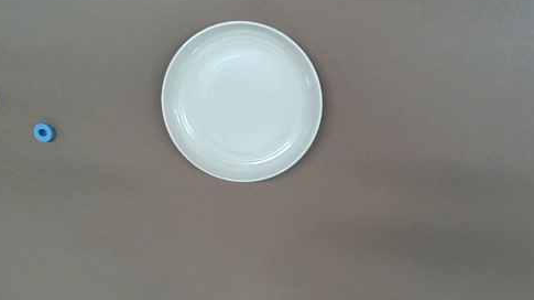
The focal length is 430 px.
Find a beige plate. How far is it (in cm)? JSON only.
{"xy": [243, 100], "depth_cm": 54.6}
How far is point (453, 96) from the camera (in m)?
0.54
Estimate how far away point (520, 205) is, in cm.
57.3
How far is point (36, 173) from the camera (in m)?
0.59
